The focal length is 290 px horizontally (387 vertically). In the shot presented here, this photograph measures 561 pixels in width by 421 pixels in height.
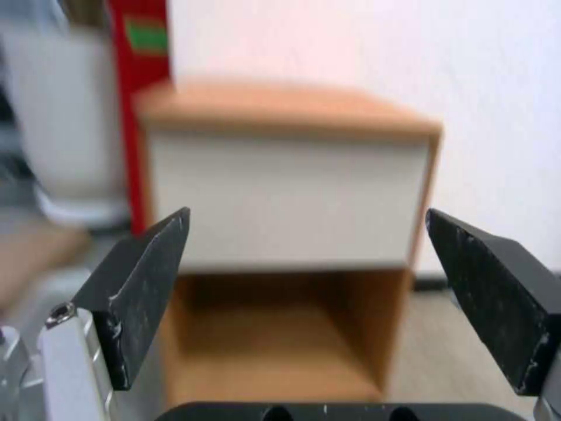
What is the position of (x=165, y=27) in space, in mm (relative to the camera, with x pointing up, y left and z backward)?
(348, 291, -718)

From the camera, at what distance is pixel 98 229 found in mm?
1006

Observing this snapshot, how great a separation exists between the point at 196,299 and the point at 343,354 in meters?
0.351

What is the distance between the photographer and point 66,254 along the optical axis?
2.744 feet

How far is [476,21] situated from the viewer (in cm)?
64.4

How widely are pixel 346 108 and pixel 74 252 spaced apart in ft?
2.906

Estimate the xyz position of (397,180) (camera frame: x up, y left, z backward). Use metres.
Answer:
(0.031, -0.162, -0.396)

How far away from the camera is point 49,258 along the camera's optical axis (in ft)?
2.580

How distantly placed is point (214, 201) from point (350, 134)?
0.611 ft

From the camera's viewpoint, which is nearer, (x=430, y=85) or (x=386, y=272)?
(x=386, y=272)

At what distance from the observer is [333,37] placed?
0.621 m

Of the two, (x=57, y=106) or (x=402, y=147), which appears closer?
(x=402, y=147)

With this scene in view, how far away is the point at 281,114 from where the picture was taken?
336mm

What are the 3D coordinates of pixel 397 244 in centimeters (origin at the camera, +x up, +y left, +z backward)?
(-3.9, -17.7, -43.4)

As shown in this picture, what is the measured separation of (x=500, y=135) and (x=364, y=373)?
0.595 meters

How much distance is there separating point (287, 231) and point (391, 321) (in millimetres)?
245

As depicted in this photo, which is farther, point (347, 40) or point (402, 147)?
point (347, 40)

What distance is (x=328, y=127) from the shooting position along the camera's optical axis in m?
0.346

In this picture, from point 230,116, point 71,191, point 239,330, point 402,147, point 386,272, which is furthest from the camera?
point 71,191

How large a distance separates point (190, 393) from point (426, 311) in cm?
66.7

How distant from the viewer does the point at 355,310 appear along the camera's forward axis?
2.133ft

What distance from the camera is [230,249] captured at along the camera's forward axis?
401 millimetres

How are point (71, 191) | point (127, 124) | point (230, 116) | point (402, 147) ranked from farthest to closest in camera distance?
point (71, 191) → point (127, 124) → point (402, 147) → point (230, 116)
